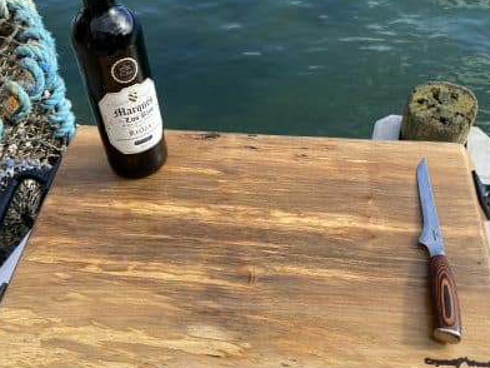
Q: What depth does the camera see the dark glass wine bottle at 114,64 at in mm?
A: 730 mm
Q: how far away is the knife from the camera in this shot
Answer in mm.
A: 724 mm
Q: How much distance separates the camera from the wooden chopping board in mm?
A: 718 mm
